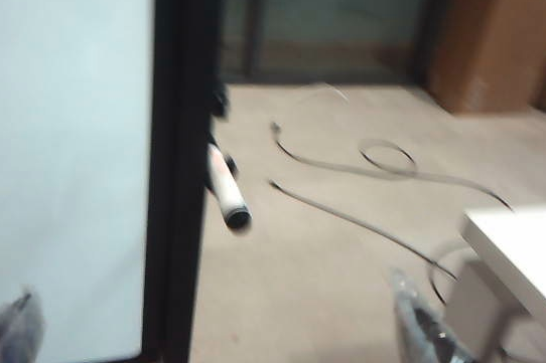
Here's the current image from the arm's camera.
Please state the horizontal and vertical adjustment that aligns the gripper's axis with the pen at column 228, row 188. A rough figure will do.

Left: 1 centimetre, then down: 10 centimetres.

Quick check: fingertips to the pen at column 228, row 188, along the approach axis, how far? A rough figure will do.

15 centimetres.

